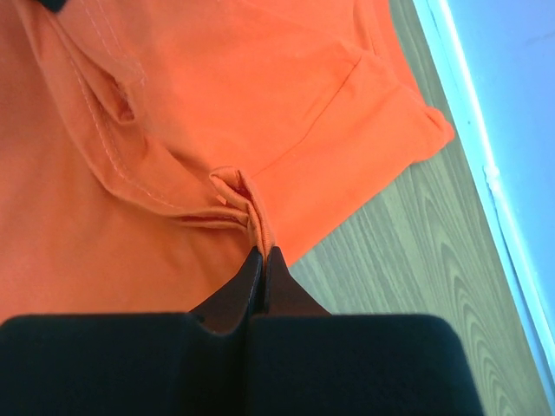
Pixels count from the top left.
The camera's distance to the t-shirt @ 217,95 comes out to 23cm.
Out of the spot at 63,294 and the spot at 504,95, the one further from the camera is the spot at 504,95.
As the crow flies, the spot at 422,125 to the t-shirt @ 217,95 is 17cm.
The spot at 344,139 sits 26cm from the camera.
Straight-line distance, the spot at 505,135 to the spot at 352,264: 21cm.
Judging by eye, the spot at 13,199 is 18cm from the camera.
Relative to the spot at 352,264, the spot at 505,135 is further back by 6cm.
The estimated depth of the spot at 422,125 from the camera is 28cm.
